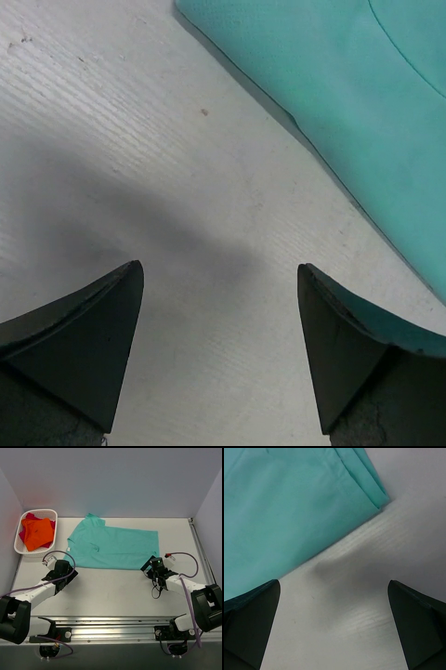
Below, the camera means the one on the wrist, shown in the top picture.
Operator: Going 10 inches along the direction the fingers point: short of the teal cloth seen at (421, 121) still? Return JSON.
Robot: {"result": false}
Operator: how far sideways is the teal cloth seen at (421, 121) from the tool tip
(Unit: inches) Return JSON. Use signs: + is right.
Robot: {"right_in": 4.5}
